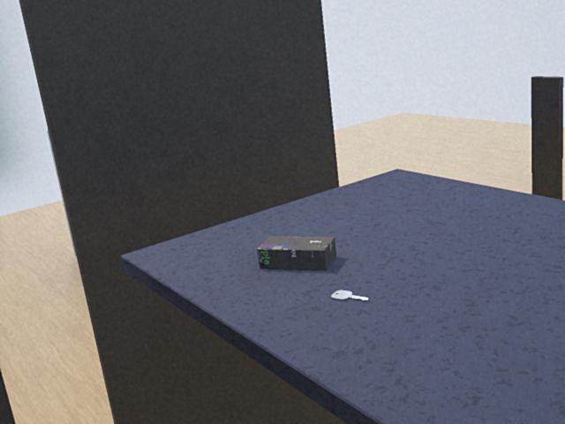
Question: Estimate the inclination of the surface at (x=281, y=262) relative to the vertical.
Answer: Approx. 0 deg.

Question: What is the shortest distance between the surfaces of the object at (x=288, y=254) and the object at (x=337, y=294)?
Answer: Approx. 8.1 centimetres.

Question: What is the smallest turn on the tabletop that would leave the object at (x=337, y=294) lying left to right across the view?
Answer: Approx. 35 deg.

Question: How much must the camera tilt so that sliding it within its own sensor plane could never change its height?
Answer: Approx. 73 deg.

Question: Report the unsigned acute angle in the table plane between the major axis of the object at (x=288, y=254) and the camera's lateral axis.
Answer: Approx. 20 deg.

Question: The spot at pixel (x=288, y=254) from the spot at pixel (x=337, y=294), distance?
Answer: Approx. 13.1 centimetres.

